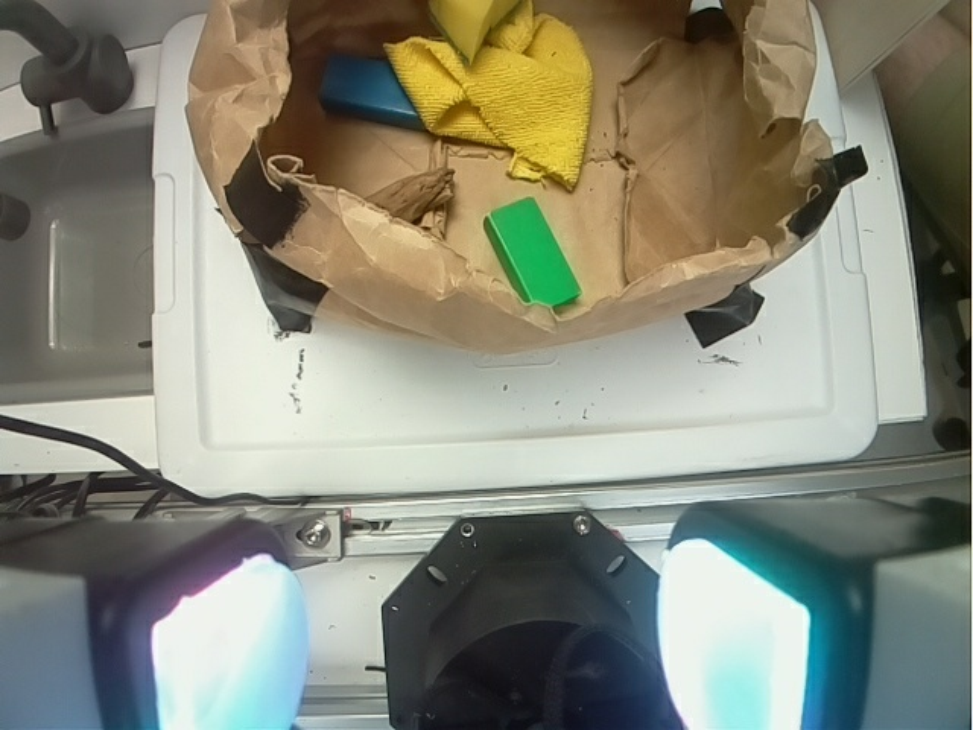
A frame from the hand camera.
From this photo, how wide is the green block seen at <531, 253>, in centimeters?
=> 3.2
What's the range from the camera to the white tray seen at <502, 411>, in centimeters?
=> 27.8
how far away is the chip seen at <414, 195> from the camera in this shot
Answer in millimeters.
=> 261
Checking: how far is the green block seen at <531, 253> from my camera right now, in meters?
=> 0.269
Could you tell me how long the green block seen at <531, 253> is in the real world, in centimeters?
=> 6.2
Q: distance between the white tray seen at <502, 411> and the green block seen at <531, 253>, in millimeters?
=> 87
